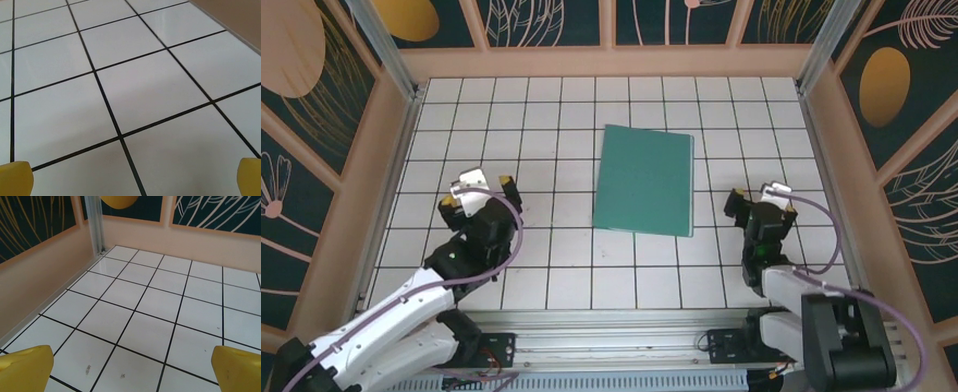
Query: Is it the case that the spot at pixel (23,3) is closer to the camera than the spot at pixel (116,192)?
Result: no
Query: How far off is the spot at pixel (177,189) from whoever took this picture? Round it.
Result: around 6 inches
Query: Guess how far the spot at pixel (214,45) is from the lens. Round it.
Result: around 11 inches
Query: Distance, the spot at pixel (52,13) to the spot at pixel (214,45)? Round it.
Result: around 11 inches
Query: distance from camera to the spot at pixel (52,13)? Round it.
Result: around 14 inches
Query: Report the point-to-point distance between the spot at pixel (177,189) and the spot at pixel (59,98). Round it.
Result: around 6 inches
